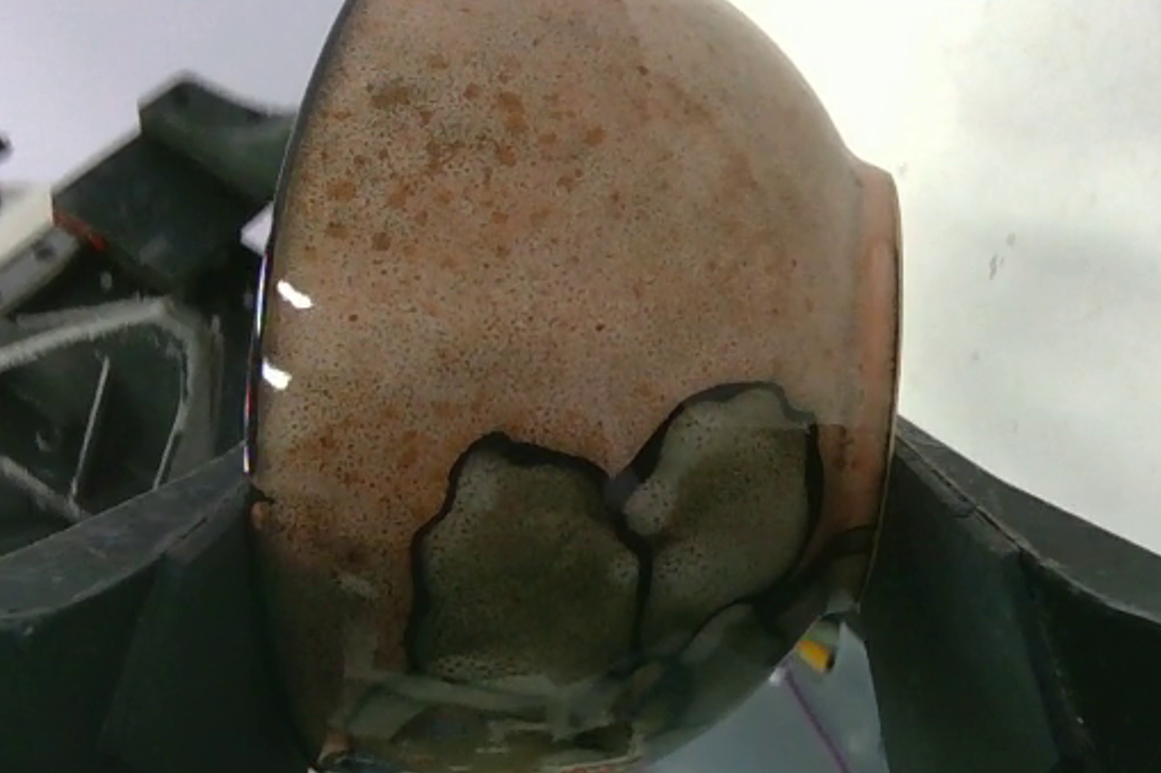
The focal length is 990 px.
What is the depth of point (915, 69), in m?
0.492
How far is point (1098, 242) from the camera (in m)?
0.386
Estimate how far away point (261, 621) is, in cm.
10.2
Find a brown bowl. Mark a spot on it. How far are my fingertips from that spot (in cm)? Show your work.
Where the fingertips would meet: at (602, 413), depth: about 14.9 cm
Brown bowl: at (571, 407), depth: about 9.8 cm
Forward = object depth - fingertip depth = 9.8 - 14.9 = -5.1 cm
Right of the fingertips: about -0.2 cm
Down from the fingertips: about -0.7 cm
Straight-line distance = sqrt(forward^2 + right^2 + down^2) = sqrt((-5.1)^2 + (-0.2)^2 + (-0.7)^2) = 5.2 cm
